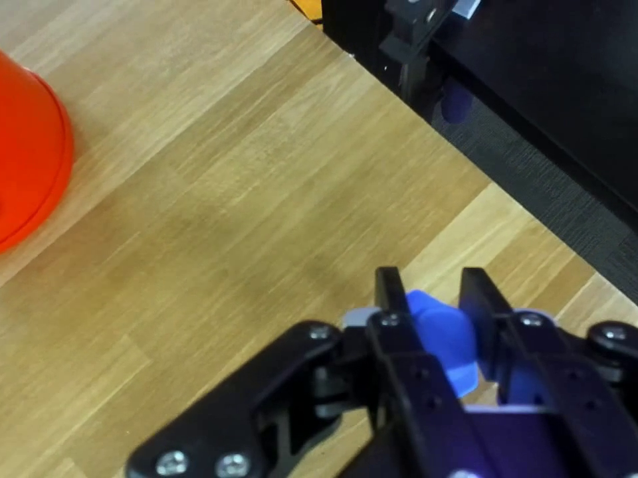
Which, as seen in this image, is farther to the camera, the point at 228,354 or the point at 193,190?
the point at 193,190

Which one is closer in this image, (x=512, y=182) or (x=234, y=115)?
(x=234, y=115)

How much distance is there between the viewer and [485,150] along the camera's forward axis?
1086 mm

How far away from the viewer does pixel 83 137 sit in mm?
275

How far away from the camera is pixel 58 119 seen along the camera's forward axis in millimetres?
258

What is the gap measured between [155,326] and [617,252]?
3.414ft

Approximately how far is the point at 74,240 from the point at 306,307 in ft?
0.413

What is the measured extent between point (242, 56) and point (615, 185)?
213mm

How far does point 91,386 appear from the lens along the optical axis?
24.0 centimetres

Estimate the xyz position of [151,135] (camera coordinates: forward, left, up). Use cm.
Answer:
(27.3, 9.2, 5.7)

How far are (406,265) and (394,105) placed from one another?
9.0 centimetres

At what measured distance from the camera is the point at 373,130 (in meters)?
0.265

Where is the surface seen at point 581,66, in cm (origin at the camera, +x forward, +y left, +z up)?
(25.5, -14.1, 9.3)

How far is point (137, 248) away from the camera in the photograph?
257mm

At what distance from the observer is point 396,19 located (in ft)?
0.743

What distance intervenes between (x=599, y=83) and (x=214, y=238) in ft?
0.721

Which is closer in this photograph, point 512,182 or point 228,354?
point 228,354

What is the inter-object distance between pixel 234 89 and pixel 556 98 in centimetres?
17.5

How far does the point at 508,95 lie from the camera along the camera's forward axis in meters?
0.254

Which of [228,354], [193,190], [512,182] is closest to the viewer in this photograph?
[228,354]

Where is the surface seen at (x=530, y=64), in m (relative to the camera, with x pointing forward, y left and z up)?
(0.258, -0.114, 0.095)

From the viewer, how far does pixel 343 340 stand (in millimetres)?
125

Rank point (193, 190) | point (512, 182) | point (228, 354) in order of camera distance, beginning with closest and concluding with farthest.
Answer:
point (228, 354) < point (193, 190) < point (512, 182)
